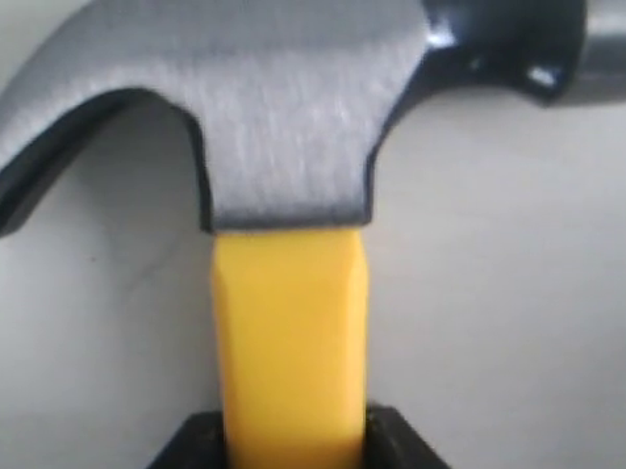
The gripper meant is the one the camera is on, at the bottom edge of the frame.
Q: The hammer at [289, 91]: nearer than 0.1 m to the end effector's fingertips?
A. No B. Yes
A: B
